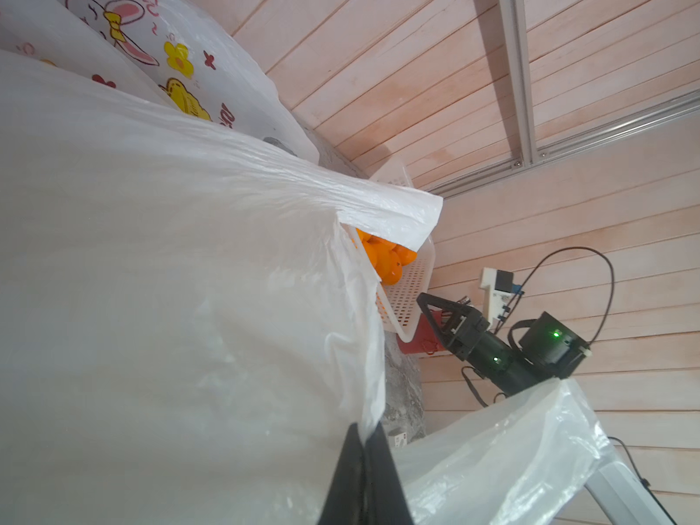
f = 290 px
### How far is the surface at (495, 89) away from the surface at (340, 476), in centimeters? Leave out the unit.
69.0

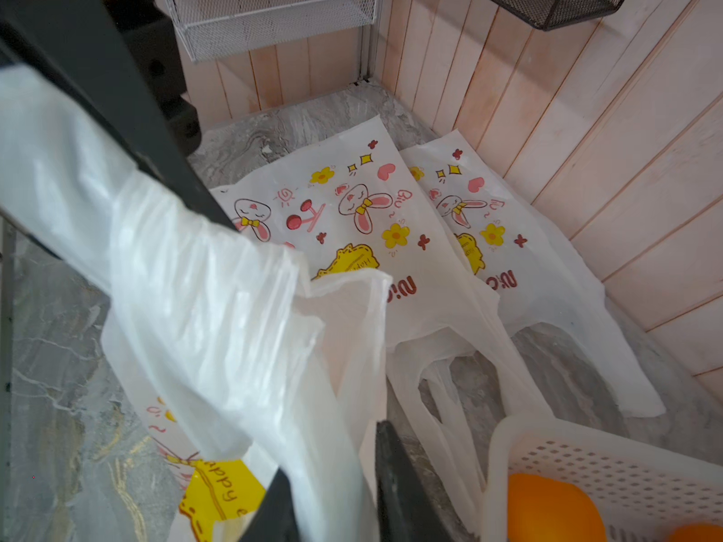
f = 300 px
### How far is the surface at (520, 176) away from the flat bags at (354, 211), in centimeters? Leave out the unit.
29.2

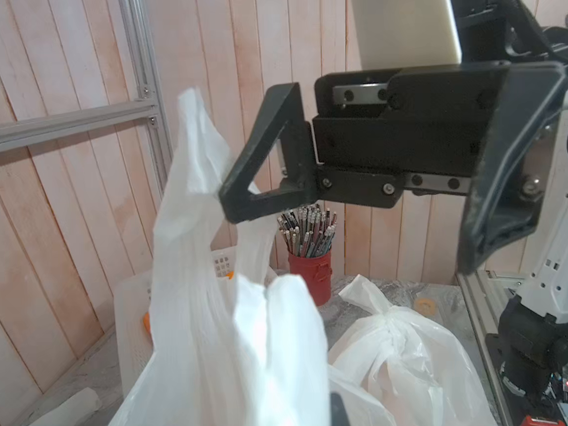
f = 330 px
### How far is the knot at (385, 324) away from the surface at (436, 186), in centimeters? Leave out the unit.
27.8

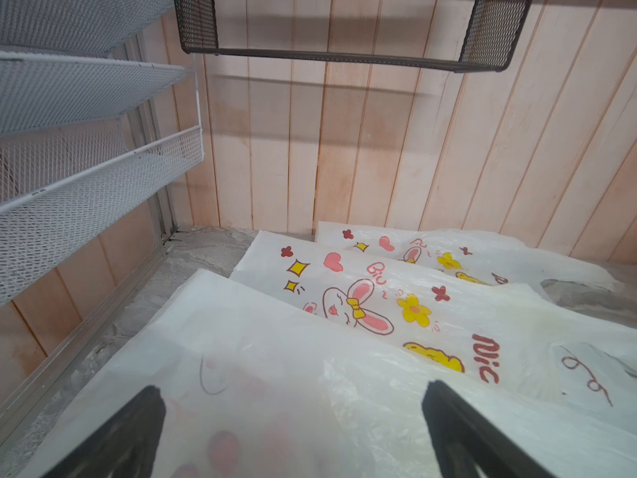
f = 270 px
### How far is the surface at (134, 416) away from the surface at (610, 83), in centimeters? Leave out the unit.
64.0

